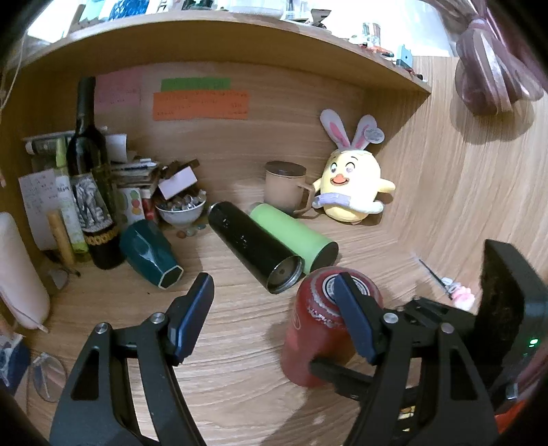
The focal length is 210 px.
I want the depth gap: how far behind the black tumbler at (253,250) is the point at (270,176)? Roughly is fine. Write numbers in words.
One hundred fifty-six millimetres.

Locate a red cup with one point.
(315,333)

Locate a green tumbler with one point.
(291,237)

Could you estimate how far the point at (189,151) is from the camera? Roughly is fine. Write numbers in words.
Four hundred fourteen millimetres.

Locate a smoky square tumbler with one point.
No smoky square tumbler in this image.

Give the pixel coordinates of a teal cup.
(151,254)

